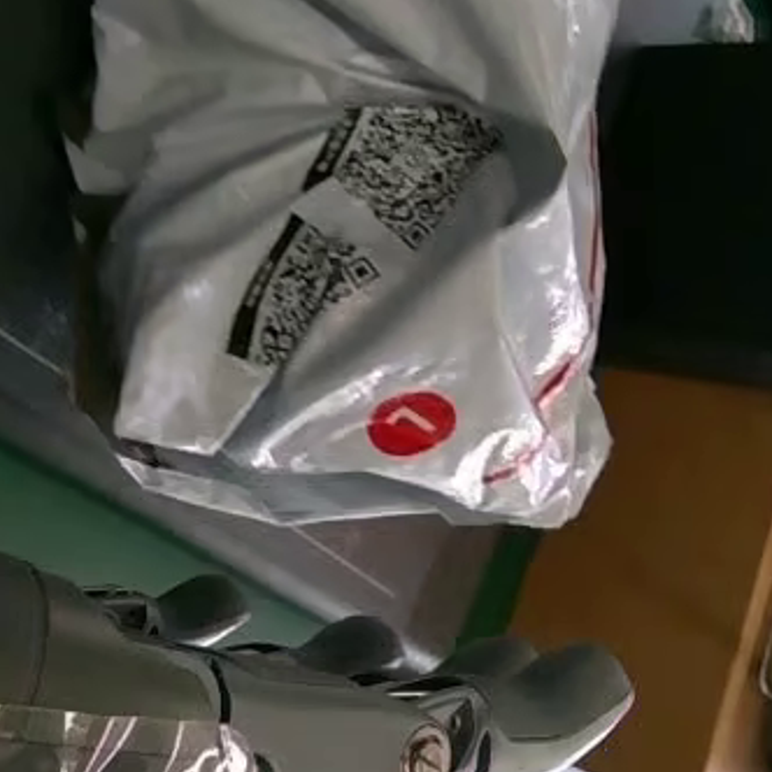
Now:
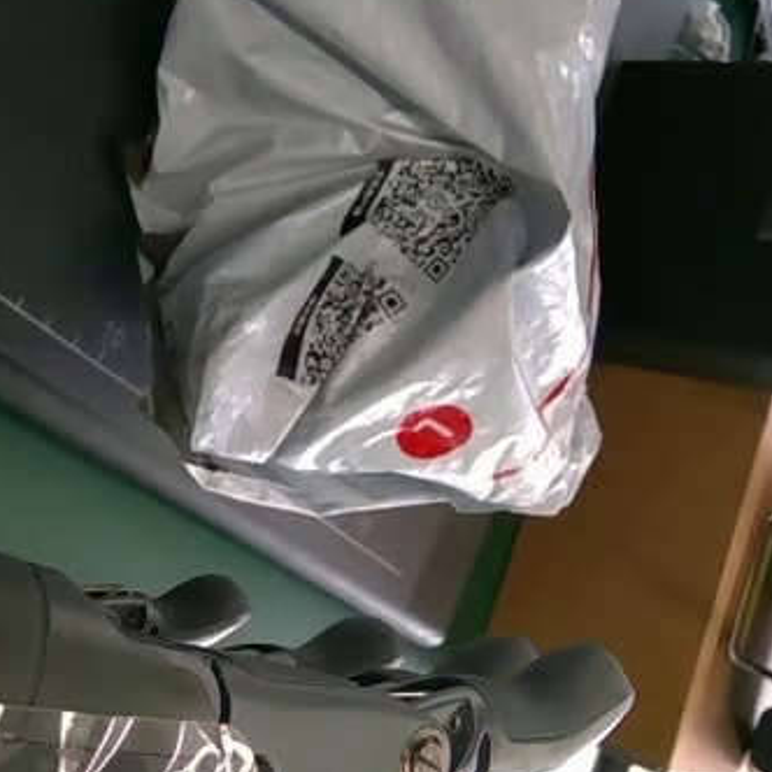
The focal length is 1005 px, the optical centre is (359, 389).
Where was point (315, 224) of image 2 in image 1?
[270, 179]
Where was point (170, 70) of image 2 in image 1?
[107, 11]
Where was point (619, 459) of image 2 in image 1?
[634, 471]
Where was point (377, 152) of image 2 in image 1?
[345, 99]
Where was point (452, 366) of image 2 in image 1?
[430, 344]
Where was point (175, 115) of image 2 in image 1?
[115, 63]
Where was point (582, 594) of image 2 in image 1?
[599, 618]
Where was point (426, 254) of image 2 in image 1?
[404, 219]
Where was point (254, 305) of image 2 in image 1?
[196, 268]
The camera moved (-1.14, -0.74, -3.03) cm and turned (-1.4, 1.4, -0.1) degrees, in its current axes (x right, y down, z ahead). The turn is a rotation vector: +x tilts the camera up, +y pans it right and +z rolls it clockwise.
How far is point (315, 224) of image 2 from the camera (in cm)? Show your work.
Match in image 1: (270, 179)
Lens distortion: small
With the camera's turn undone = (270, 179) rotated by (1.4, -1.4, 0.1) degrees = (245, 153)
Shift in y = 153 - 224 = -71 px
Pixels from centre = 153 - 389 = -236 px
Depth = (focal length * move down - pixels from centre * move ahead) / shift = (1005 * (-0.74) - (-236) * (-3.03)) / (-71) = (-743.7 - 715.08) / (-71) = -1458.78 / (-71) = 20.5 cm
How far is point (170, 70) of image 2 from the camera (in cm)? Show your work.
Match in image 1: (107, 11)
Lens distortion: small
With the camera's turn undone = (107, 11) rotated by (1.4, -1.4, 0.1) degrees = (79, -20)
Shift in x = 79 - 170 = -91 px
Pixels from centre = 79 - 359 = -280 px
Depth = (focal length * move right - pixels from centre * move ahead) / shift = (1005 * (-1.14) - (-280) * (-3.03)) / (-91) = (-1145.7 - 848.4) / (-91) = -1994.1 / (-91) = 21.9 cm
